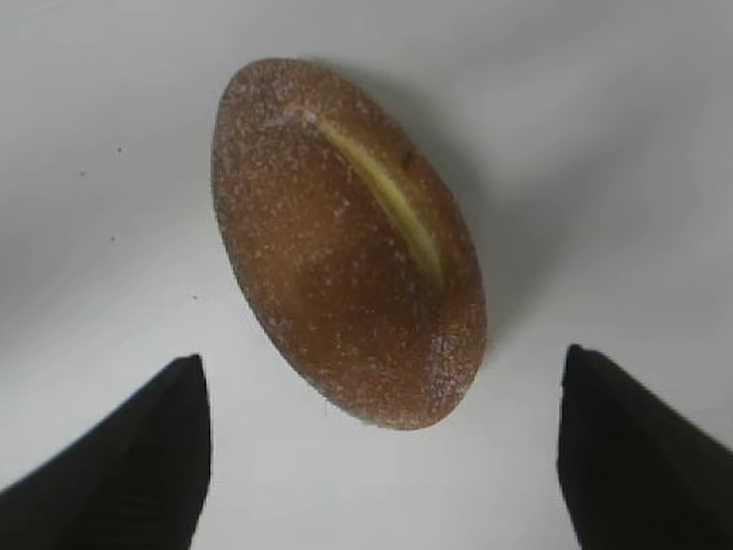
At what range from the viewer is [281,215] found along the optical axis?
6.76 inches

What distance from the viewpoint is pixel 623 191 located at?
9.09 inches

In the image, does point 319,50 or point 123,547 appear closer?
point 123,547

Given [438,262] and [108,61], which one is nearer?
[438,262]

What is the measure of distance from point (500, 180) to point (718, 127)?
0.075 m

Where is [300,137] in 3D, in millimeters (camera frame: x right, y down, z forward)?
(-17, -35, 177)

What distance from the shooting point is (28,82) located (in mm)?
230

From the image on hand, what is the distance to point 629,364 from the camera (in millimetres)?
237

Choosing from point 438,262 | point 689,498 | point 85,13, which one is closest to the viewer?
point 689,498

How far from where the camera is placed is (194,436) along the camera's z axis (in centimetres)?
11.0

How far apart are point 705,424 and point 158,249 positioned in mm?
196

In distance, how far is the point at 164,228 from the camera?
0.234 m

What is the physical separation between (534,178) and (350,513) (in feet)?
0.429

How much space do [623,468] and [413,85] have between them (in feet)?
0.537

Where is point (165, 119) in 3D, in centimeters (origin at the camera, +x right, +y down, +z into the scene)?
(-6.6, -5.1, 23.1)

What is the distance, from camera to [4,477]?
0.242 m

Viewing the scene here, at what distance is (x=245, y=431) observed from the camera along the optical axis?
0.787ft
